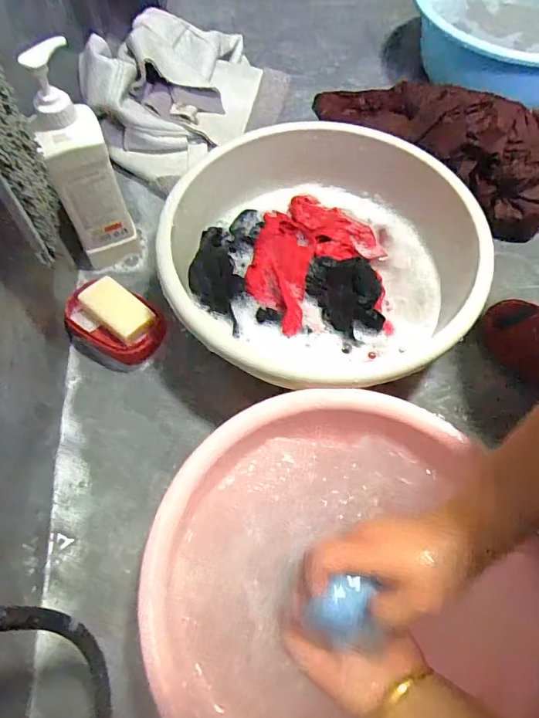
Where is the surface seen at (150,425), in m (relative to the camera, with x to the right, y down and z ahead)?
(-0.150, 0.084, 0.595)

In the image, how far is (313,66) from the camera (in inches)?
36.68

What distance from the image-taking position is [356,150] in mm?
654

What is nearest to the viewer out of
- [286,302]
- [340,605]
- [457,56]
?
[340,605]

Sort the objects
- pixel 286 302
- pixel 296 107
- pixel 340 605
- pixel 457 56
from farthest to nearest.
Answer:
pixel 296 107 > pixel 457 56 > pixel 286 302 > pixel 340 605

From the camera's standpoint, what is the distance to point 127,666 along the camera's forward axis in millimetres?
489

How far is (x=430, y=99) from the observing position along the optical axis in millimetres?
679

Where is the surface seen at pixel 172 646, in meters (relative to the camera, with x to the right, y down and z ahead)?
(-0.082, 0.243, 0.397)

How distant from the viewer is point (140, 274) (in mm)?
719

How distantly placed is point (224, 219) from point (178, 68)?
13.19 inches

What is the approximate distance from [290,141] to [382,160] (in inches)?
5.13

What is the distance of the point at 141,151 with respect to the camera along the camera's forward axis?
0.795m

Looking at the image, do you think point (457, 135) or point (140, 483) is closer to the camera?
point (140, 483)

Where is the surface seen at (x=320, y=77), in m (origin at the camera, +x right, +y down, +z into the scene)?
(0.100, -0.557, 0.928)

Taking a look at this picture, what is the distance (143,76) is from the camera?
76.0cm

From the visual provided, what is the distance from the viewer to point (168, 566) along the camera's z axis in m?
0.425

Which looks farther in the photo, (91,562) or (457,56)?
(457,56)

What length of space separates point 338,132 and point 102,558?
617 millimetres

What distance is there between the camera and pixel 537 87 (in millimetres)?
816

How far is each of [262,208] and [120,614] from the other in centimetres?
56.1

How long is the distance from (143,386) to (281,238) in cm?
27.4

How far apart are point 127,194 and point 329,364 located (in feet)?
1.525

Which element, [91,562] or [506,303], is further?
[506,303]
